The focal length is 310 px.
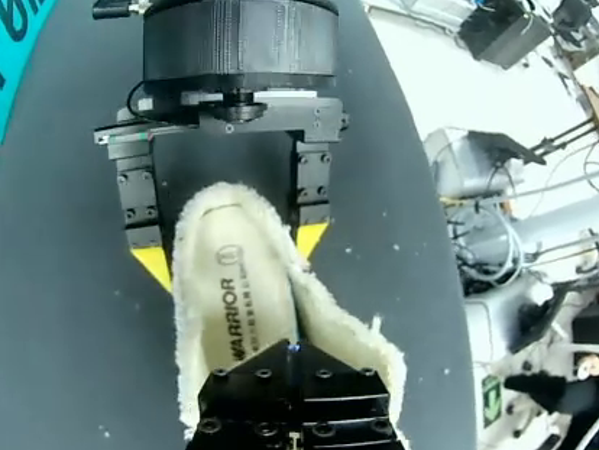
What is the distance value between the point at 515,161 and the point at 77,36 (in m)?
1.157

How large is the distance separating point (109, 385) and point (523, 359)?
1627 mm

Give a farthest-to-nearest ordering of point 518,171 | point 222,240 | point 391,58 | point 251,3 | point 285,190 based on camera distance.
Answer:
1. point 391,58
2. point 518,171
3. point 285,190
4. point 222,240
5. point 251,3

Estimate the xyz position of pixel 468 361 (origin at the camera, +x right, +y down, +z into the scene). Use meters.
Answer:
(0.168, 0.133, 0.249)

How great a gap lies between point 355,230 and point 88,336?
8.57 inches

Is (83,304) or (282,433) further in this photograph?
(83,304)

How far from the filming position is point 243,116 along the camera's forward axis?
0.124 meters

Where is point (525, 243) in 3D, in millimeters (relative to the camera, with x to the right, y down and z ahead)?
(729, 55, 787)

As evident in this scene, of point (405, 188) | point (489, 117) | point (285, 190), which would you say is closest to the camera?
point (285, 190)

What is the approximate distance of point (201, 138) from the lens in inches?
8.80

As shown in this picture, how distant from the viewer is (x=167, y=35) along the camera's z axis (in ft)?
0.295

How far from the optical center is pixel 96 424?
0.489 feet

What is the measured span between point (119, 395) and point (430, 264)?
0.275 meters

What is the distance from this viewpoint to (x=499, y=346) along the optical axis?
2.426 ft

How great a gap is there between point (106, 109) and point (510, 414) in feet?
6.146

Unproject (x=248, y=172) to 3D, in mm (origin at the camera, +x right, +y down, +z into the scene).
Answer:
(-39, -40, 228)

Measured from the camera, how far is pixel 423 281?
25.0 centimetres

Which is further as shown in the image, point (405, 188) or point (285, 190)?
point (405, 188)

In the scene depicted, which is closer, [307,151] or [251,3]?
[251,3]

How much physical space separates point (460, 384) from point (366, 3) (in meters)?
1.790

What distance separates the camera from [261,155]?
0.768ft

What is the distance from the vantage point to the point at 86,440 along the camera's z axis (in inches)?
5.58

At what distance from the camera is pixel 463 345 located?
250mm
